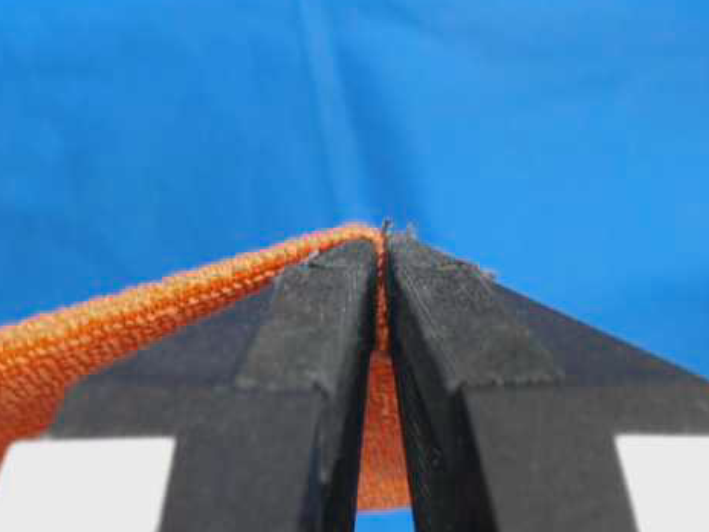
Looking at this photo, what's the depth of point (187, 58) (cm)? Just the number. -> 39.8
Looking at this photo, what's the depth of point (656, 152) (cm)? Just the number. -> 36.4
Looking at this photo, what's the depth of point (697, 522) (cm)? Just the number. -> 7.5
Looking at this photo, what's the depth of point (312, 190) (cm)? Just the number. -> 36.7
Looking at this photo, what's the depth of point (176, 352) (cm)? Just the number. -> 10.2
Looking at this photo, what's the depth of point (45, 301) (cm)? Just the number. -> 35.4
